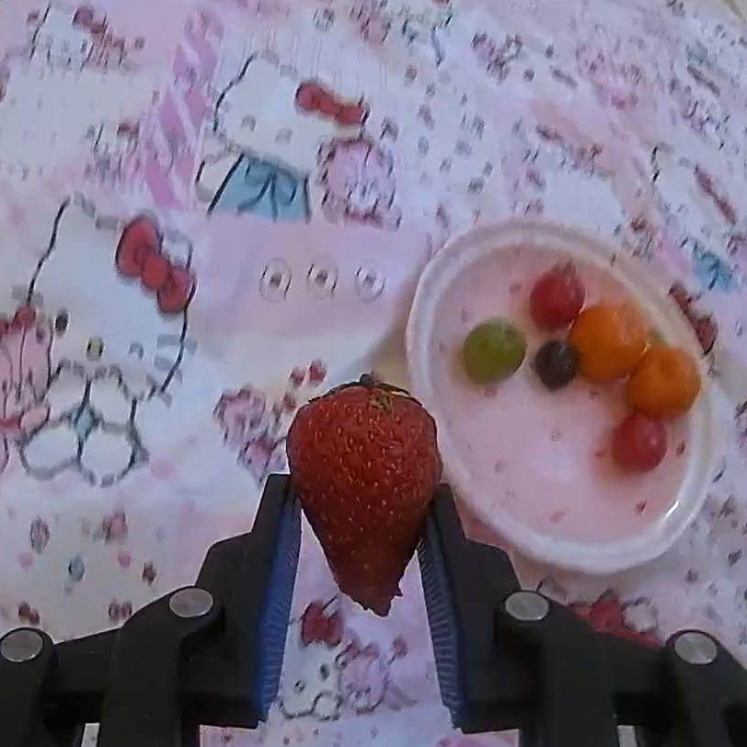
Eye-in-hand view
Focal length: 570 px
Query: Find the dark grape at (557, 362) in the image. Is the pink cartoon-cat printed cloth at (77, 224) to the right or left of it?
Result: left
Query: The green grape at (493, 353) is where the pink cartoon-cat printed cloth at (77, 224) has to end up. Which way does it move, left or right?
Result: right
Query: Hey, in this wrist-cam shot, is the dark grape at (557, 362) down or up from the pink cartoon-cat printed cloth at (77, 224)?
Result: down
Query: if the fingers only open to 7 cm, is the green grape at (493, 353) narrow enough for them? (Y/N)
Result: Y
